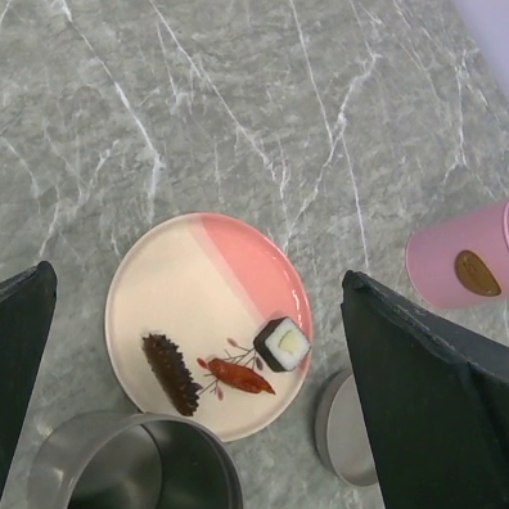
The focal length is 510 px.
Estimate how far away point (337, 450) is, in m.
0.487
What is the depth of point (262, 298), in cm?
50.2
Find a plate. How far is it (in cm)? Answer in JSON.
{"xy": [202, 280], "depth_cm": 48.1}
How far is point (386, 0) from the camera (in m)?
0.763
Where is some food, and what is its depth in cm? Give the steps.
Position in the image: (165, 359)
Edges: (152, 334), (193, 413)
Size in the image = √((193 − 152)² + (413 − 334)²) = 89 px
Physical size ≈ 7.4 cm
Distance = focal length × physical size ÷ size in the image = 510 × 7.4 ÷ 89 = 42.4 cm
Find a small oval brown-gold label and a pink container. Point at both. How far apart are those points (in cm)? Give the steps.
Small oval brown-gold label: pixel (473, 274), depth ≈ 52.8 cm
Pink container: pixel (489, 255), depth ≈ 50.9 cm
Offset across the image ≈ 2.2 cm
Depth offset = 52.8 − 50.9 = 1.9 cm
Straight-line distance = √(offset across the image² + depth offset²) = √(2.2² + 1.9²) = 2.9 cm
